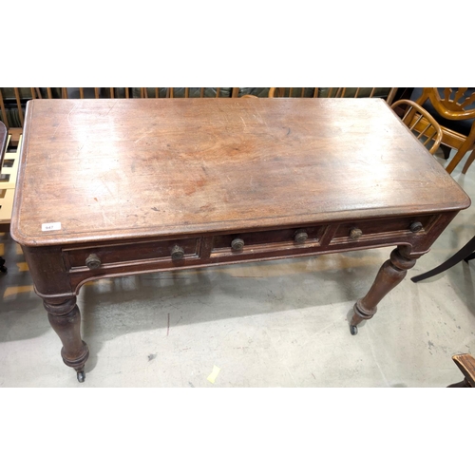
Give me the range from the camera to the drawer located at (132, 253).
Close to 137.3 centimeters.
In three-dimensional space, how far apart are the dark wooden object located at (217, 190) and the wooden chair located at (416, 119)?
That's roughly 138.1 centimeters.
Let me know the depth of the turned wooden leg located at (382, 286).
Roughly 176.8 centimeters from the viewpoint.
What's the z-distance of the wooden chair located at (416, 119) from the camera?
About 240.6 centimeters from the camera.
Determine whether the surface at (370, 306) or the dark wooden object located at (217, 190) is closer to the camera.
I'd say the dark wooden object located at (217, 190).
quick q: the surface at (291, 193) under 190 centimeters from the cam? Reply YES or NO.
YES.
